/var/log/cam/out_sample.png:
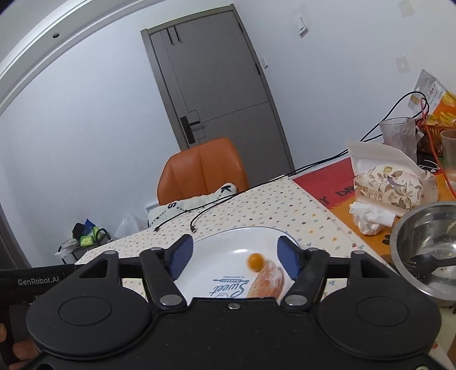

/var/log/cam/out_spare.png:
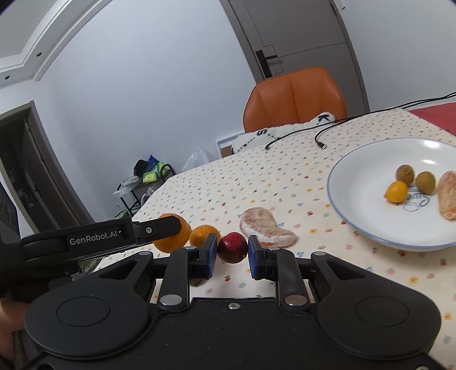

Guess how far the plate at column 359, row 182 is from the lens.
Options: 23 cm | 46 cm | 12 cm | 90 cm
23 cm
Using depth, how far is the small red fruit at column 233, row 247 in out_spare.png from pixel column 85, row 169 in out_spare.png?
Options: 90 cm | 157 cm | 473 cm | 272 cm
272 cm
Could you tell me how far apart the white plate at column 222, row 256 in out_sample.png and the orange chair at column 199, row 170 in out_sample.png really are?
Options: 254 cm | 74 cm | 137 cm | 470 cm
74 cm
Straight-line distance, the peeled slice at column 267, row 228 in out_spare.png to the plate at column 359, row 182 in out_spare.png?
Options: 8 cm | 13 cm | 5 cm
13 cm
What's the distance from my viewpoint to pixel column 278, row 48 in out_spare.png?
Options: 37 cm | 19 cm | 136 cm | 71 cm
136 cm
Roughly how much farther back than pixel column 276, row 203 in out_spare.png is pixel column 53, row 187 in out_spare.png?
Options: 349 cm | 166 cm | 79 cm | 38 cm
166 cm
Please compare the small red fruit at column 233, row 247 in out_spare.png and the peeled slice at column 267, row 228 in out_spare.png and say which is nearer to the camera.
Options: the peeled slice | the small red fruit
the small red fruit
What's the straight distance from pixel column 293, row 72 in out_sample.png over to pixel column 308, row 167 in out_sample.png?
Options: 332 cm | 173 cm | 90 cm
90 cm
